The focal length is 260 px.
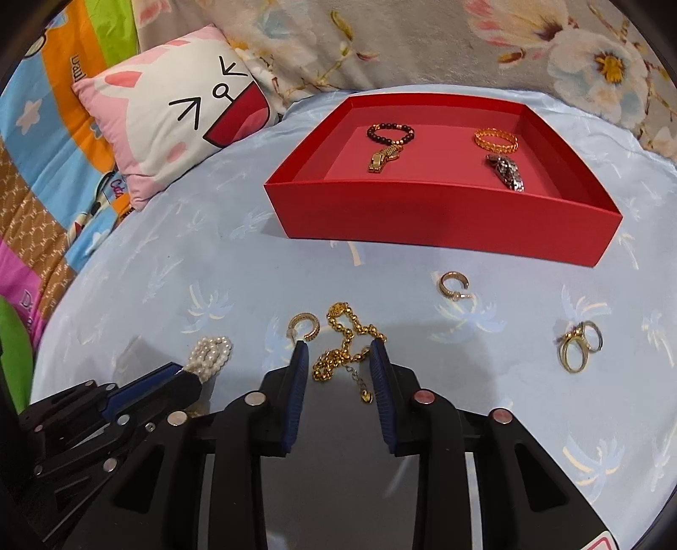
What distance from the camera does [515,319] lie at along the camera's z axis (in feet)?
0.39

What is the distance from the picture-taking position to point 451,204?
0.13m

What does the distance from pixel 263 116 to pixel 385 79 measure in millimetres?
264

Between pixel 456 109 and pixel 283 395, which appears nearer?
pixel 283 395

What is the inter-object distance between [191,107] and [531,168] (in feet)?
1.69

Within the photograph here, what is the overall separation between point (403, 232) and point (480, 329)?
7.6 cm

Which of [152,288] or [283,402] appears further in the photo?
[152,288]

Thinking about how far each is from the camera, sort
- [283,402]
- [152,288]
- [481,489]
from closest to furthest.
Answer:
[481,489], [283,402], [152,288]

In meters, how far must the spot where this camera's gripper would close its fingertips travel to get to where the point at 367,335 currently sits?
0.02

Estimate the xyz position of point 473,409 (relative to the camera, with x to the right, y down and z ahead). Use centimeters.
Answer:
(6.1, 5.7, 9.9)

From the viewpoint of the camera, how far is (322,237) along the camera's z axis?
0.608ft

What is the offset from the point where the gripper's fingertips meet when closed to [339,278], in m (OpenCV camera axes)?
(-0.001, -0.040, 0.032)

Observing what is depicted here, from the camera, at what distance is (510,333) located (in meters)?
0.12

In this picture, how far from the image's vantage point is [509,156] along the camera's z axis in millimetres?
218

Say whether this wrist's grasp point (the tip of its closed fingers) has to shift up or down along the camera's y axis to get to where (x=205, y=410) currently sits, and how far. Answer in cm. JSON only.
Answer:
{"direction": "down", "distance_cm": 3.4}

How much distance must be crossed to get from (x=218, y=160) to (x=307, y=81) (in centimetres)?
26.0

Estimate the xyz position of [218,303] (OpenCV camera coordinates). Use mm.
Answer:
(-85, 13, 169)

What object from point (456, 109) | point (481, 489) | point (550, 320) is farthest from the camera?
point (456, 109)

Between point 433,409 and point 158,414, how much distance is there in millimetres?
113

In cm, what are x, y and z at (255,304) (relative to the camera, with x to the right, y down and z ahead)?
(-5.5, 1.3, 16.2)

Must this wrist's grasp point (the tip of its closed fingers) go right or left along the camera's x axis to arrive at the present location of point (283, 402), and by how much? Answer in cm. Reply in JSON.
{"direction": "left", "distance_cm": 2.0}

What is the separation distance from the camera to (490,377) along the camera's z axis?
0.10m

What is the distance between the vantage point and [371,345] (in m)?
0.12

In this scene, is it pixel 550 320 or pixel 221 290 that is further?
pixel 221 290

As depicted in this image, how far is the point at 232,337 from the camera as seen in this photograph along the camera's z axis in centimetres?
15.0

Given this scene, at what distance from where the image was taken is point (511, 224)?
0.13 metres

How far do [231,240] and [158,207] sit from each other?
230 millimetres
